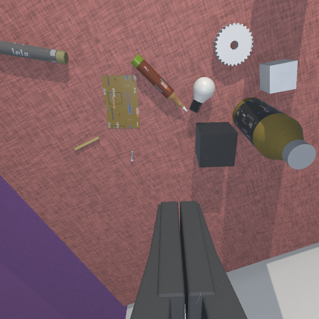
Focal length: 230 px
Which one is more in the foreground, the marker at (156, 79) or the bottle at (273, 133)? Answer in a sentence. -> The bottle is closer to the camera.
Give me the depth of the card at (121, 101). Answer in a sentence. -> I'd estimate 37.7 centimeters.
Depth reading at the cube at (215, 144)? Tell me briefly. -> Maybe 34.6 centimeters.
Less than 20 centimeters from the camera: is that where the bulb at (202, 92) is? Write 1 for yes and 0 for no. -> 0
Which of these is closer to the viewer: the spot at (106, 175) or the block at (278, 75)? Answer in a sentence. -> It's the block at (278, 75).
